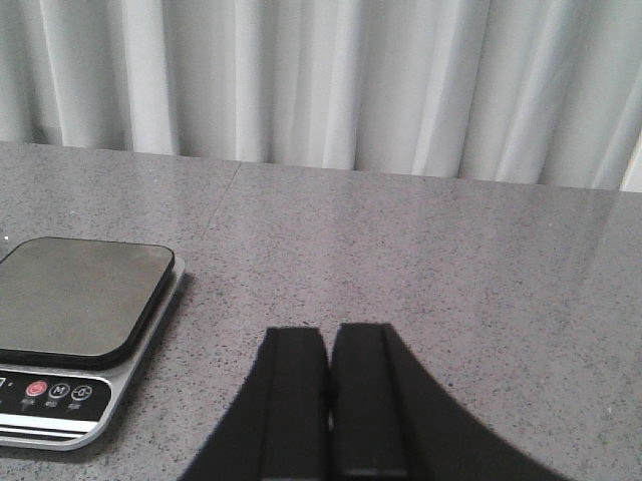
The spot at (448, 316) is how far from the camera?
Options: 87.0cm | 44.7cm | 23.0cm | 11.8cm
44.7cm
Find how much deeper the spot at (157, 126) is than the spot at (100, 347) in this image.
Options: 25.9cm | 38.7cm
38.7cm
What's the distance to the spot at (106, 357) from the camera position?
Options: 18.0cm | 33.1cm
33.1cm
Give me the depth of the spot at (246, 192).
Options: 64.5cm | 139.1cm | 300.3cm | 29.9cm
64.5cm
